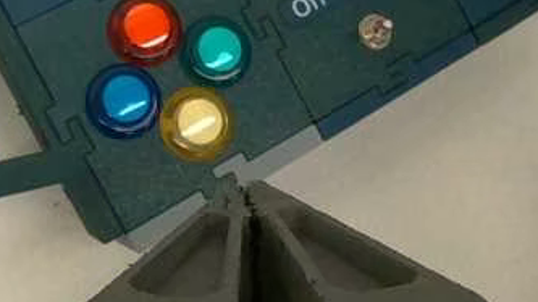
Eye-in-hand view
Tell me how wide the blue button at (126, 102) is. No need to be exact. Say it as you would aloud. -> three centimetres
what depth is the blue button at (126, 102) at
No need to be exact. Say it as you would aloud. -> thirty centimetres
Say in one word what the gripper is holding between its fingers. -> Nothing
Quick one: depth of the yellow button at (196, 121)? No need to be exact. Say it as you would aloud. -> thirty centimetres
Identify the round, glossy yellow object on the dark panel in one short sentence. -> It is a yellow push button.
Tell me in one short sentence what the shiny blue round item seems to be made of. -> It seems to be made of shiny, translucent plastic.
